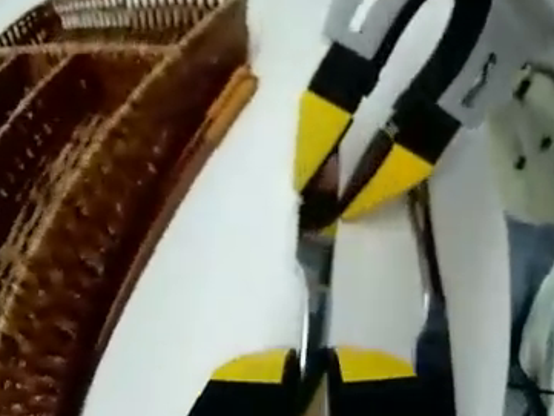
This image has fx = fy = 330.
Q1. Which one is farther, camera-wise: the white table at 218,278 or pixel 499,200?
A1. Pixel 499,200

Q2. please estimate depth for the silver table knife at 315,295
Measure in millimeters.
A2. 137 mm

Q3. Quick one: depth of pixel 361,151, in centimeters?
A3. 17.8 cm

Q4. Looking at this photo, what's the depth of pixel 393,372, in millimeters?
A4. 81 mm

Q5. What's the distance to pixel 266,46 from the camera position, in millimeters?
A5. 234 mm

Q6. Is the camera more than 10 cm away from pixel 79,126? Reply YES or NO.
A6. YES

